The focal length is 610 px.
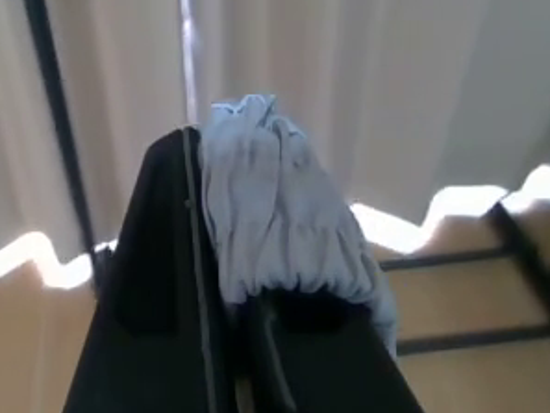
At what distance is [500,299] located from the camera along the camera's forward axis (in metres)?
1.125

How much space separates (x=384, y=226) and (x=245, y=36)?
0.498 meters

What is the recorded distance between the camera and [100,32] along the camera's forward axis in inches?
32.35

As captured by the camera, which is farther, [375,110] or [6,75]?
[375,110]

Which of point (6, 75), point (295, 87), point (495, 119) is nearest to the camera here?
point (6, 75)

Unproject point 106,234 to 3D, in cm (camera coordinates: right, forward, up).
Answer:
(-31.4, 109.3, -5.1)

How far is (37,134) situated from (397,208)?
2.151 feet

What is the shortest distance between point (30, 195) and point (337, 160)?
0.526 m

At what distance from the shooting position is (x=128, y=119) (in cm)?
92.3

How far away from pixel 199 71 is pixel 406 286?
0.551m

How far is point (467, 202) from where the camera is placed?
48.96 inches

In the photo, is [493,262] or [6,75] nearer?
[6,75]

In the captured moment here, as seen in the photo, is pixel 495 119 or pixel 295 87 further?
pixel 495 119

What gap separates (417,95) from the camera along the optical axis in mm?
980

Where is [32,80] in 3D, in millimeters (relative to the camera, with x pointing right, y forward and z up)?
(-336, 788, 176)

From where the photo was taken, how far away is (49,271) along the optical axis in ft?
3.575

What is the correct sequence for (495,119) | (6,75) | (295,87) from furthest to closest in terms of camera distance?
1. (495,119)
2. (295,87)
3. (6,75)

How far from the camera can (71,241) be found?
104.9 centimetres

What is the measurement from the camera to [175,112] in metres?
0.888

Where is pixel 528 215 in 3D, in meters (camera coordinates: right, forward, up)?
(0.467, 1.246, -0.014)

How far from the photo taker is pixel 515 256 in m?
1.180

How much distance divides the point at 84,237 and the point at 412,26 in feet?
1.812

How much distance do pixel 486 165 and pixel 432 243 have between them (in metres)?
0.170
